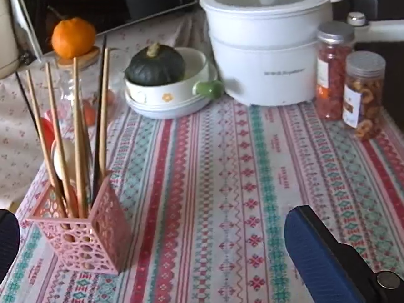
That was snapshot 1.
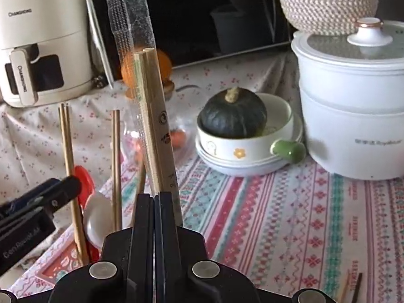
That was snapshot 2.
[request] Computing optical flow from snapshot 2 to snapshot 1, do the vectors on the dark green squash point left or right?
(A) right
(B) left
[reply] B
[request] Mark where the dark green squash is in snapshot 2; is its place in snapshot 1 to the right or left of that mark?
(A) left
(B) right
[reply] A
